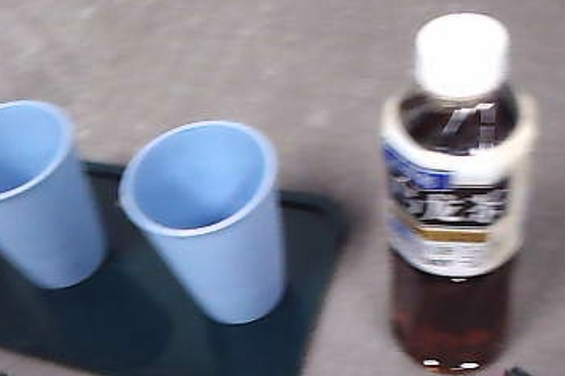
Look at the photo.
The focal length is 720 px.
Question: How wide should I open the fingers to get around the bottle at column 459, row 133?
1: 5.5cm 2: 9.2cm
Answer: 1

Question: I want the one farther from the camera, the tray or the bottle at column 459, row 133.
1: the bottle 2: the tray
Answer: 2

